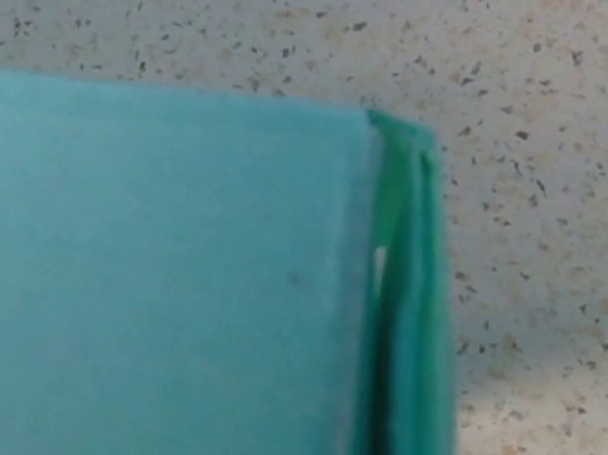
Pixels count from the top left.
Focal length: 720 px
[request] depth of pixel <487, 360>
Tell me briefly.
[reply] 16.6 centimeters.
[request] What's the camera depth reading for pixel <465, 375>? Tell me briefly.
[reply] 16.7 centimeters, roughly.
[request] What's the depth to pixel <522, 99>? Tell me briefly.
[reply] 17.4 centimeters, roughly.
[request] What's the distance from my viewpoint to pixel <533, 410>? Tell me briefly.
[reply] Its depth is about 16.1 centimeters.
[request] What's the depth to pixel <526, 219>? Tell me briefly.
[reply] Pixel <526, 219> sits about 16.9 centimeters away.
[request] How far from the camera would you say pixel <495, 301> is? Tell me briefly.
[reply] 16.8 centimeters or so.
